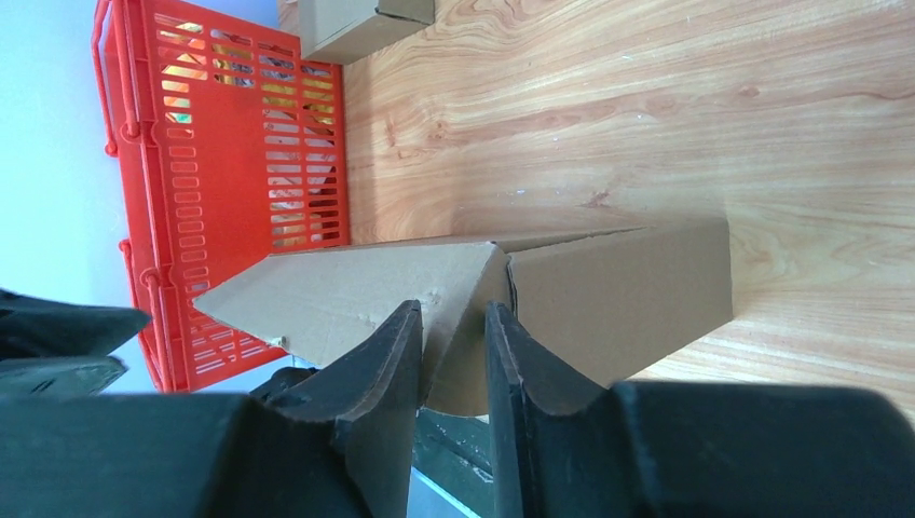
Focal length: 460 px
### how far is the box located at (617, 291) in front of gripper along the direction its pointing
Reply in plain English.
The approach depth from the fingertips to the box located at (617, 291) is about 1.1 in.

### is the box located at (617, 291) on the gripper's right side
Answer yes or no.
Yes

